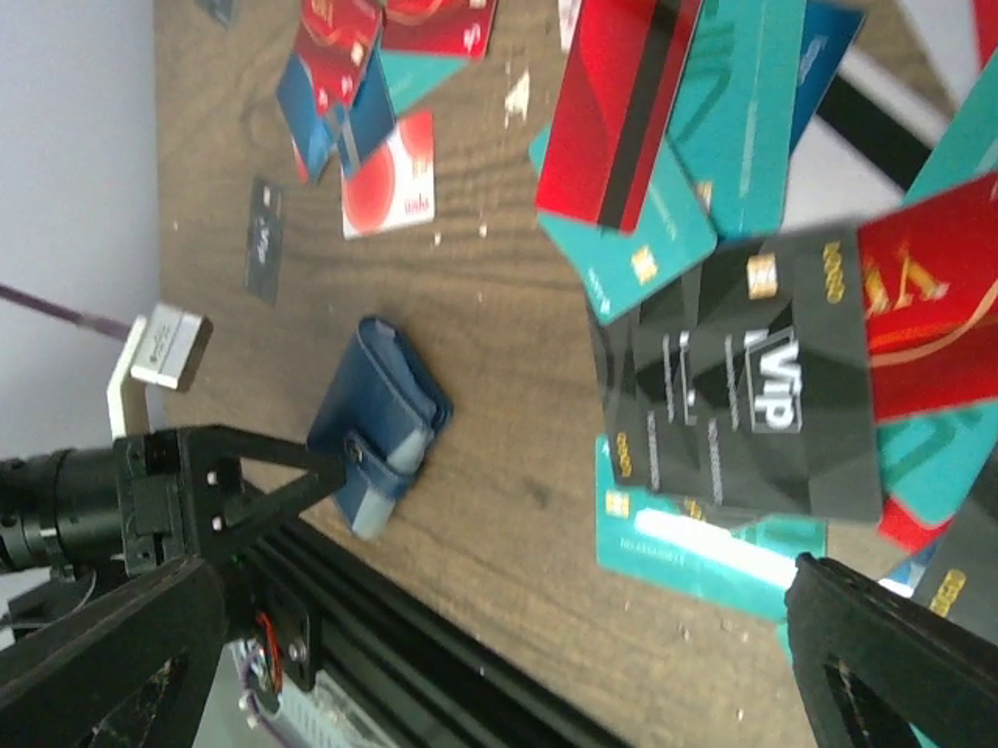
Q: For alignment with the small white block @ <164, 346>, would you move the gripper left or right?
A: Left.
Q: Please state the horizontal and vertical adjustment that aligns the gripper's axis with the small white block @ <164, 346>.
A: Left 17.6 cm, then down 4.8 cm.
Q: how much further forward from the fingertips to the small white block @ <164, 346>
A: 21.6 cm.
